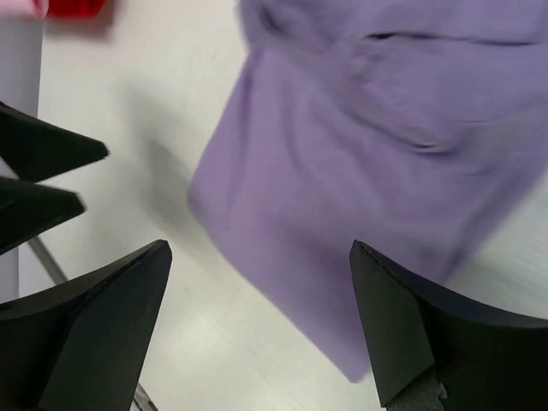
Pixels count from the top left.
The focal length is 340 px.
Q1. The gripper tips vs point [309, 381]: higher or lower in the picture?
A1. higher

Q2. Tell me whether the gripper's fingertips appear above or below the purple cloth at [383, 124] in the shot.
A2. below

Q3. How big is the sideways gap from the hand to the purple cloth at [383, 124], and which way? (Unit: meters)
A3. right by 0.076

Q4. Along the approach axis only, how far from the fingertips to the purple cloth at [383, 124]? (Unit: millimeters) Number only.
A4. 99

